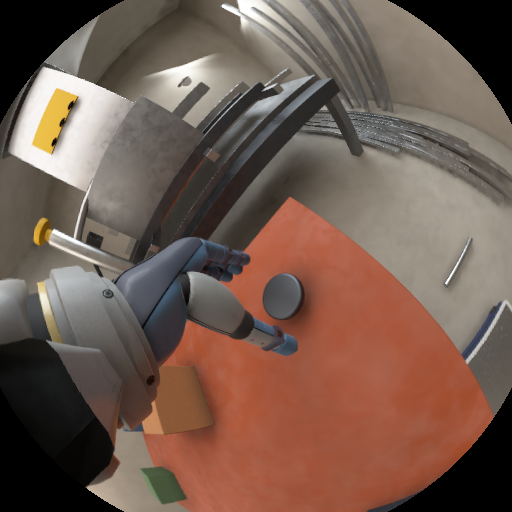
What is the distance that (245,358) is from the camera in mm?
217

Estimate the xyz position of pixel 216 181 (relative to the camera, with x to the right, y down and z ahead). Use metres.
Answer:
(-0.254, -0.480, 1.028)

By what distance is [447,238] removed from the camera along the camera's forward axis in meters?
0.56

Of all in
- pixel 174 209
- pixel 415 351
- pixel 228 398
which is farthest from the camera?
pixel 174 209

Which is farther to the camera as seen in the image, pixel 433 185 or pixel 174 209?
pixel 174 209

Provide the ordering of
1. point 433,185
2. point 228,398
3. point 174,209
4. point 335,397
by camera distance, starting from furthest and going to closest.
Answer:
1. point 174,209
2. point 433,185
3. point 228,398
4. point 335,397

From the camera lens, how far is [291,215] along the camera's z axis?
0.827ft

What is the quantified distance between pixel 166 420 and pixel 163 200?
3.565ft

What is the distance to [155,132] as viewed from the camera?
2.299 feet

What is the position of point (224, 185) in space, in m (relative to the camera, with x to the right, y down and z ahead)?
(-0.184, -0.412, 0.946)

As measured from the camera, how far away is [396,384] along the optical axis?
8.9 cm

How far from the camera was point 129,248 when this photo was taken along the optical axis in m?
1.96

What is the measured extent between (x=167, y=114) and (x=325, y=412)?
49.37 inches

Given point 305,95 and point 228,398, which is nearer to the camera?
point 228,398

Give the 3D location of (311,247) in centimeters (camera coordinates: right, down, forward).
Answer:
(7.0, -1.1, 21.1)

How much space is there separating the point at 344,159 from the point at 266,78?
7.567 feet

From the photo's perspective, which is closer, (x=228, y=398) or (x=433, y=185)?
(x=228, y=398)

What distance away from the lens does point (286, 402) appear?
15.3 centimetres

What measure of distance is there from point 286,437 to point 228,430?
115 millimetres

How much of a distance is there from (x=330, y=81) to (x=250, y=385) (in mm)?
1519

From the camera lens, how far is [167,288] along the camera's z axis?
63mm

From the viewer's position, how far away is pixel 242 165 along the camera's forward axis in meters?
0.89

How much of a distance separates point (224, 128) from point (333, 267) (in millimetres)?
1039
